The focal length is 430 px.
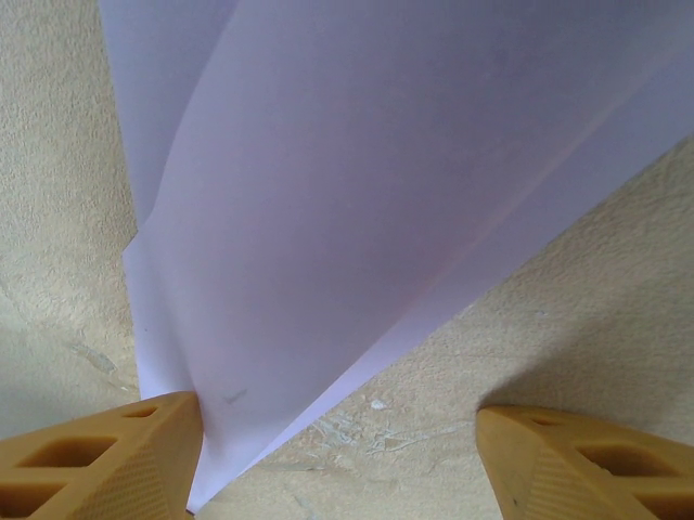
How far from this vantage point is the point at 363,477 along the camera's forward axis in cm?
11.7

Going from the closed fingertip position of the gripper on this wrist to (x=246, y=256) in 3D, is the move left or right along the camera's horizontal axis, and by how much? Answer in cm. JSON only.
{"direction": "left", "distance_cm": 1.8}

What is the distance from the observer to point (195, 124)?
65mm

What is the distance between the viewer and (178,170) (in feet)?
0.234

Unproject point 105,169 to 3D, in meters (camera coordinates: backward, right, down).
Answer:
(-0.078, -0.044, -0.016)

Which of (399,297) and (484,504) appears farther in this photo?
(484,504)

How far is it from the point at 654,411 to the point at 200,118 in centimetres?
9.1

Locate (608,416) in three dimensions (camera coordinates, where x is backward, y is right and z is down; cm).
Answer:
(-7.9, 4.9, 3.0)

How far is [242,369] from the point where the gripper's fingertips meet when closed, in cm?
2.5

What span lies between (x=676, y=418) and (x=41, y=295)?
14.2 cm

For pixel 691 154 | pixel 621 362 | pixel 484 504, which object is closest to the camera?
pixel 691 154

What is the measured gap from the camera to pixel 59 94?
0.071 m

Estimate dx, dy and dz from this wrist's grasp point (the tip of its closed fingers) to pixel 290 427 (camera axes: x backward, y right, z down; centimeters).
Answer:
(-1.1, -1.4, 0.8)

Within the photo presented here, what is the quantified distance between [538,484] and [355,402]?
40 mm

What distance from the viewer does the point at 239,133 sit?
63mm

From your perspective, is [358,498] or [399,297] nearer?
[399,297]

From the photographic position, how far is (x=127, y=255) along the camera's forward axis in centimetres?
9.1

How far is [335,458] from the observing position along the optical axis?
11.6cm

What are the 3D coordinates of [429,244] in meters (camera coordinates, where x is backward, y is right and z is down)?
(-0.064, 0.013, -0.002)

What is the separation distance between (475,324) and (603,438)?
0.028 metres

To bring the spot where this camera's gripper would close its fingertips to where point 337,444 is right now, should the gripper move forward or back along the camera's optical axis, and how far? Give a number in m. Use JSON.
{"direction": "forward", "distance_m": 0.017}

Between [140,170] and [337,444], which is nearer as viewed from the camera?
[140,170]

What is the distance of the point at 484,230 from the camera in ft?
0.199

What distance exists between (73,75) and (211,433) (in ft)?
0.279

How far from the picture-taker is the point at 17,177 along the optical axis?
86 mm

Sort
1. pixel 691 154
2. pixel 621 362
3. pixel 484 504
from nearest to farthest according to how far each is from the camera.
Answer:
1. pixel 691 154
2. pixel 621 362
3. pixel 484 504

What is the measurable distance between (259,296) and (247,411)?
37 mm
